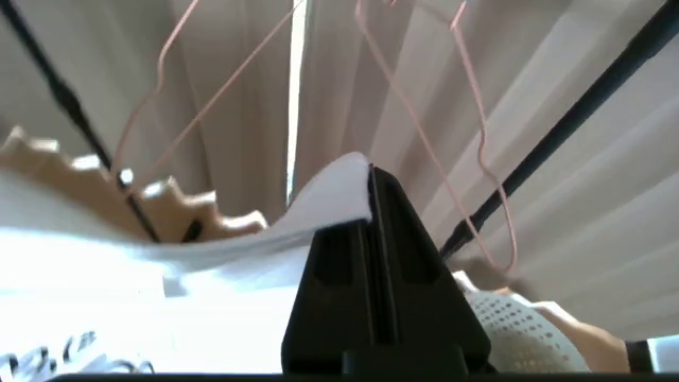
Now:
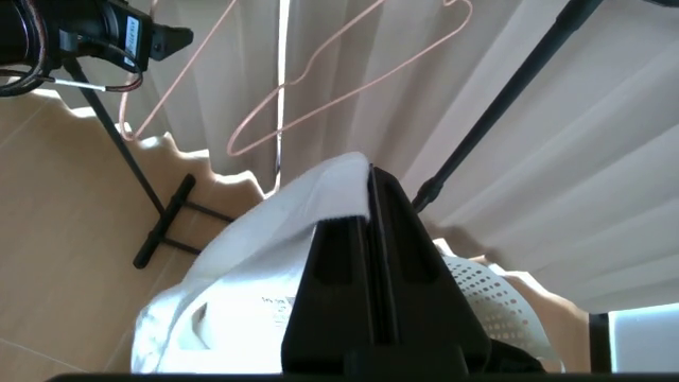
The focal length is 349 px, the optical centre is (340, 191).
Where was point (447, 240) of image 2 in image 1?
[468, 272]
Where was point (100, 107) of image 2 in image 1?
[107, 161]
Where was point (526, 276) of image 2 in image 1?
[554, 304]
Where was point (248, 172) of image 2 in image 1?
[257, 213]
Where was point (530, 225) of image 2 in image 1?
[559, 252]
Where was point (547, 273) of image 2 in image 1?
[578, 300]
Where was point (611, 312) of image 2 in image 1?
[651, 339]
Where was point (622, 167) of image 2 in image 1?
[659, 188]
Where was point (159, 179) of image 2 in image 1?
[165, 227]
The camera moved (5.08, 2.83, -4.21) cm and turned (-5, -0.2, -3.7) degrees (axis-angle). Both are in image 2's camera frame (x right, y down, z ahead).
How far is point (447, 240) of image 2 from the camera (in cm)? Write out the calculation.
Same point in image 1: (468, 272)
Lens distortion: small
With the camera's turn undone = (468, 272) rotated by (5, 0.2, 3.7) degrees = (463, 249)
Parallax in x = 463 - 447 = 16 px
Pixels from centre = 463 - 340 = 123 px
Depth = (focal length * move right - pixels from centre * move ahead) / parallax = (349 * 5.08 - 123 * (-4.21)) / 16 = (1772.92 - (-517.83)) / 16 = 2290.75 / 16 = 143.2 cm
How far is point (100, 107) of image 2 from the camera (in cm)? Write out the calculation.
Same point in image 1: (107, 161)
Lens distortion: small
With the camera's turn undone = (107, 161) rotated by (5, 0.2, 3.7) degrees = (109, 115)
Parallax in x = 109 - 100 = 9 px, too small to triangulate
Depth: about 78.8 cm
